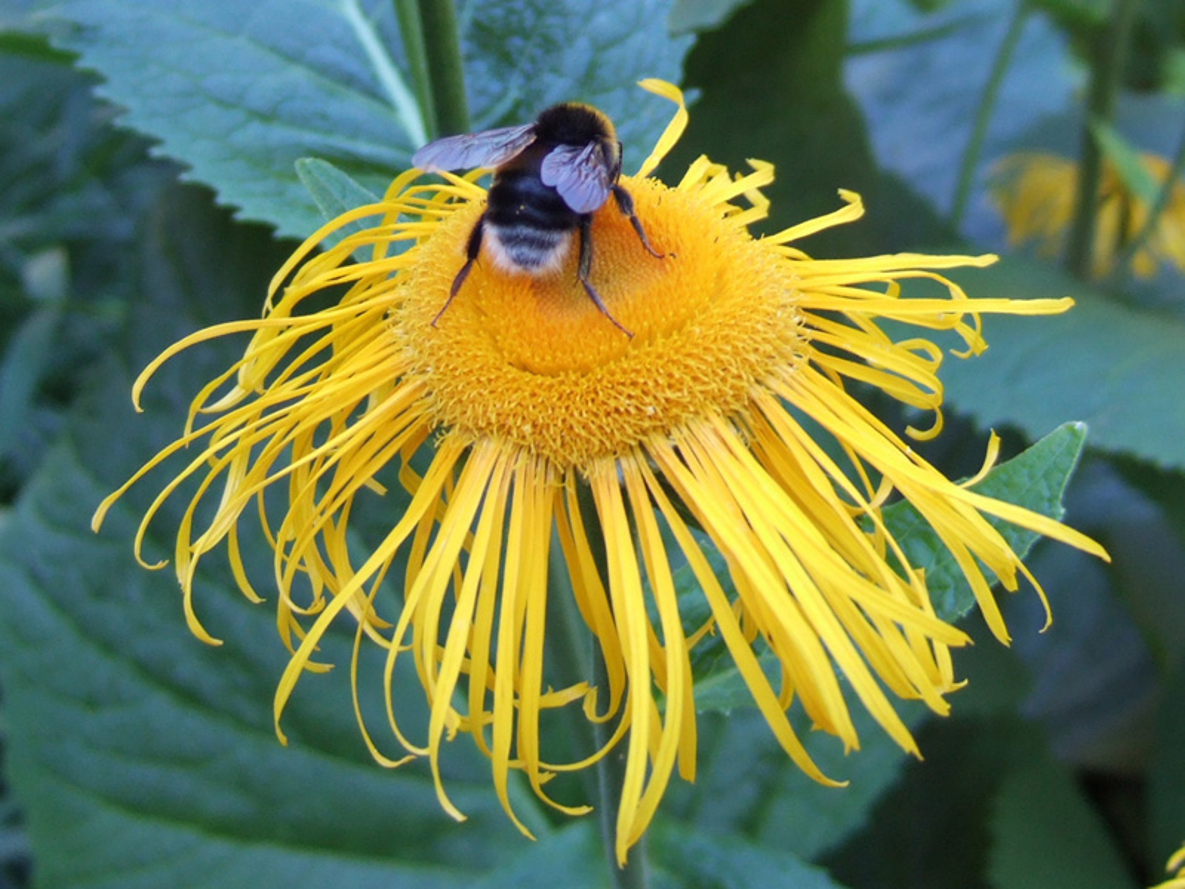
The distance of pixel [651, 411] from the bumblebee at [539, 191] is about 2.6 centimeters.
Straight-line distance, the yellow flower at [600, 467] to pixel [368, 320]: 3.0 centimeters.
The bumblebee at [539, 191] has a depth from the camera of 16.2 centimeters.
